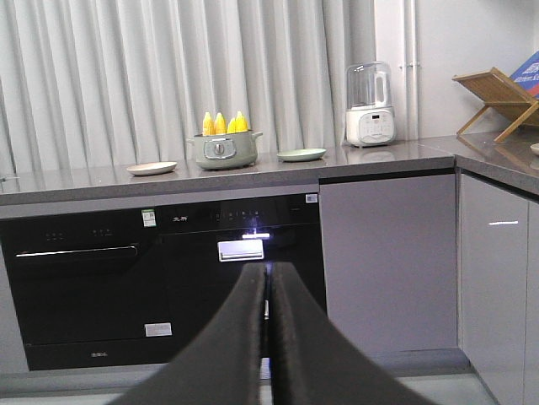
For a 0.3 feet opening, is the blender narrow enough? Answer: No
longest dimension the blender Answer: Around 1.2 feet
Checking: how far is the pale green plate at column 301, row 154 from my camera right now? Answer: Around 5.6 feet
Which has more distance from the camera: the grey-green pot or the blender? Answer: The blender
